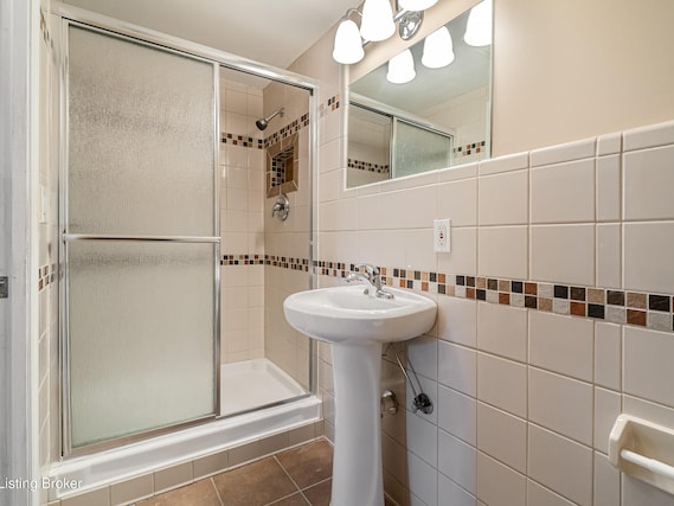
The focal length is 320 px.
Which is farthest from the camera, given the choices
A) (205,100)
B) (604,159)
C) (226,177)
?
(226,177)

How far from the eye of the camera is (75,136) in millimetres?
1230

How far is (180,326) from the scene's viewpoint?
1.47m

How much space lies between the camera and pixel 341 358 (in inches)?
44.8

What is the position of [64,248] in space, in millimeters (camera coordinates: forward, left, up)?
(1219, 1051, 18)

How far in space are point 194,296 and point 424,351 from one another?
1.04m

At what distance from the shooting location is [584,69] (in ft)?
2.67

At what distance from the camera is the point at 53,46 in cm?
118

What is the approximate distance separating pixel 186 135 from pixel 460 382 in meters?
1.50

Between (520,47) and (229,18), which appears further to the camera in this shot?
(229,18)

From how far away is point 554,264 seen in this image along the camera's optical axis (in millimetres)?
840

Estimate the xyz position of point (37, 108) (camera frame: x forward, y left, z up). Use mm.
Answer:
(941, 894, 431)

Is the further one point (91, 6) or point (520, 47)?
point (91, 6)

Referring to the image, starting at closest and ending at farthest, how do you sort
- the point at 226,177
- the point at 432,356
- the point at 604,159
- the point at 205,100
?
the point at 604,159, the point at 432,356, the point at 205,100, the point at 226,177

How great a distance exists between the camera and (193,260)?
1.48 m

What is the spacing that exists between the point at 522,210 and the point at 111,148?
152 cm

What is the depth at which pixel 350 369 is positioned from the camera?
3.71 ft

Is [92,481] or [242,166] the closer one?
[92,481]

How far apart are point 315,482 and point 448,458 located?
652 mm

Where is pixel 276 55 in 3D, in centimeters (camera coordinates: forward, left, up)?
(204, 39, 125)

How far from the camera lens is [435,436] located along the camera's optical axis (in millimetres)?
1159

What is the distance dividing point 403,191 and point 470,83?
0.42m

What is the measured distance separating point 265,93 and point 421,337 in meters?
2.19
